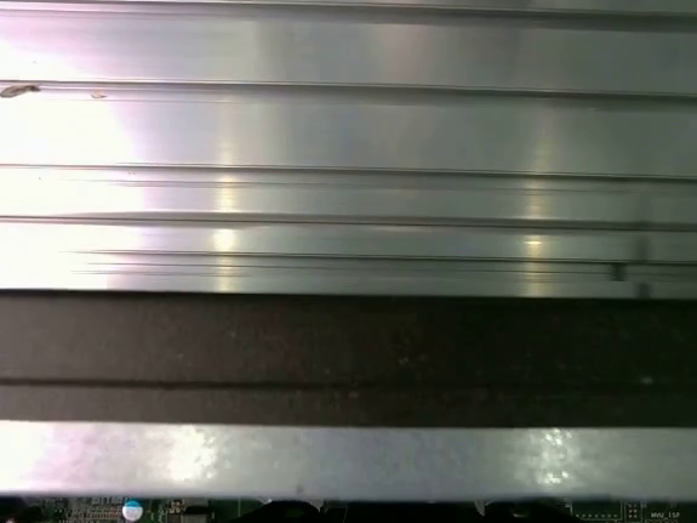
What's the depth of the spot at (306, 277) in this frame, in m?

0.251 metres

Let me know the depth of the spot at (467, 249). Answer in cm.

25.1 centimetres

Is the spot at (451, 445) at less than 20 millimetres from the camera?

no

